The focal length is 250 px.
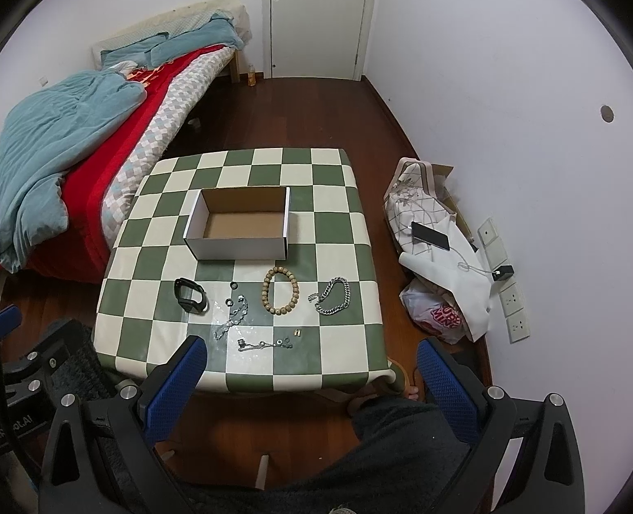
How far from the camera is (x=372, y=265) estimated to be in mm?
473

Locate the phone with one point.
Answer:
(430, 236)

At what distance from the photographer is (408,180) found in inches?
34.79

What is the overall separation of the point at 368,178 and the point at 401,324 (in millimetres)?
762

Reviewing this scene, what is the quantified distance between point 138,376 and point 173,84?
1238mm

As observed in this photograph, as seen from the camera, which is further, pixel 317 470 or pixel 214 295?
pixel 317 470

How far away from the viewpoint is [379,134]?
4.931 feet

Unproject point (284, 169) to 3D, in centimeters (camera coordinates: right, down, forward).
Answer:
(-7.8, -21.6, 59.1)

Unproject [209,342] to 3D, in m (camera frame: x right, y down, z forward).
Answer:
(-0.176, 0.140, 0.373)

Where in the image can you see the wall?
[607, 114]

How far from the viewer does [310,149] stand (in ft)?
2.106

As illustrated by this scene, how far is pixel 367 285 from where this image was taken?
448 mm

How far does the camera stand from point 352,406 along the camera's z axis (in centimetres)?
67.8

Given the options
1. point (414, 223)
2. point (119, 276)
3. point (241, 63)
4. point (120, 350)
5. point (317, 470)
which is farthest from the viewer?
point (241, 63)

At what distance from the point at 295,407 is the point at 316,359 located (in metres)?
0.451

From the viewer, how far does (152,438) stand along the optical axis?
4.9cm

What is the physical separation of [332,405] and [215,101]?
7.207 ft

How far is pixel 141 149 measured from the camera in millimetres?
621

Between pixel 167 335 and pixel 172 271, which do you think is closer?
pixel 167 335
